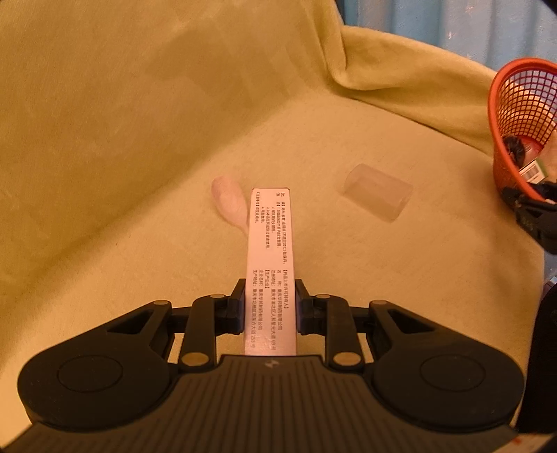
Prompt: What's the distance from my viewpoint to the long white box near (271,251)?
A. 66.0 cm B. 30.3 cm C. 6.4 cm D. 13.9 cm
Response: D. 13.9 cm

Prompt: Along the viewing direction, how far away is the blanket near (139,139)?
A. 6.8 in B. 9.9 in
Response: B. 9.9 in

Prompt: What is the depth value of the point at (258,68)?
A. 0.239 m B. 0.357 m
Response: B. 0.357 m

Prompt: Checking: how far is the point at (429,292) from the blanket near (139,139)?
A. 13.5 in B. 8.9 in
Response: A. 13.5 in

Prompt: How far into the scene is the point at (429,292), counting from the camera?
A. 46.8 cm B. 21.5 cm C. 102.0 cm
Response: B. 21.5 cm

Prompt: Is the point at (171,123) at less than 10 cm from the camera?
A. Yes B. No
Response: B. No

